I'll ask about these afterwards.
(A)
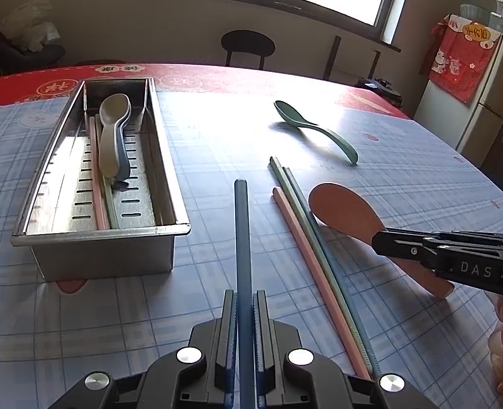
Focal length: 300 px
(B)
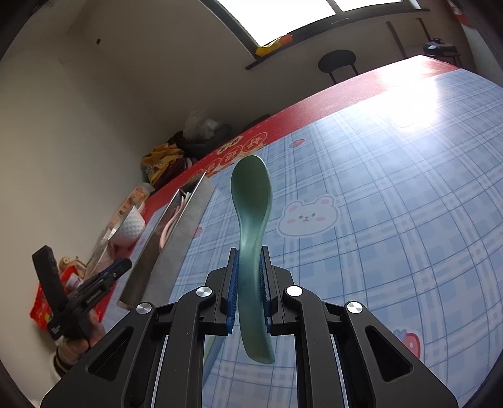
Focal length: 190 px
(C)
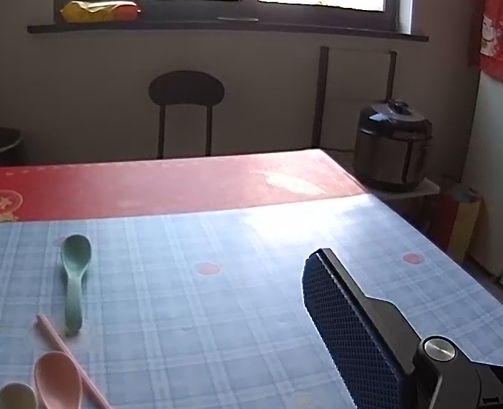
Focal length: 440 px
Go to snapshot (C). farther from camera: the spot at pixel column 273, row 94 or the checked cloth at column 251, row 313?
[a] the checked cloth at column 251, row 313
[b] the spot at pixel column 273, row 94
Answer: [b] the spot at pixel column 273, row 94
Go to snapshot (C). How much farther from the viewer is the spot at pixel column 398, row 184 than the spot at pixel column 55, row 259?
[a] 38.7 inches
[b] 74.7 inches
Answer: [a] 38.7 inches
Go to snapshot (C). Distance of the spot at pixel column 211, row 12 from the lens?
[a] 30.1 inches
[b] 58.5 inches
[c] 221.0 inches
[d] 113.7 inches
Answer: [b] 58.5 inches
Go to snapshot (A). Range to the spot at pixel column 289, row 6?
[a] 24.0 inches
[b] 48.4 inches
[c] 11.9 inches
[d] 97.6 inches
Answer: [b] 48.4 inches
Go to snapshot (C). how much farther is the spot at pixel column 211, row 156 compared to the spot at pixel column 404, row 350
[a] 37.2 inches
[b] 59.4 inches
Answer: [b] 59.4 inches
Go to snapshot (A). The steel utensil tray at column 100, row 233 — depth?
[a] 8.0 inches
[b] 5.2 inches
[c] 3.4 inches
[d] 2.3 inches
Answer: [b] 5.2 inches
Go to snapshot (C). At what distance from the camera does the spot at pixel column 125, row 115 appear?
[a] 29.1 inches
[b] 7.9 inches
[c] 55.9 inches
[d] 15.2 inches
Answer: [c] 55.9 inches
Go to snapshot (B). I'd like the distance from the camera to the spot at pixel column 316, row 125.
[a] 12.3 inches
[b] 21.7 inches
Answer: [a] 12.3 inches
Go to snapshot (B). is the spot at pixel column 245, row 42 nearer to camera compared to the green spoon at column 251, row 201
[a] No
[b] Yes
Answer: [a] No
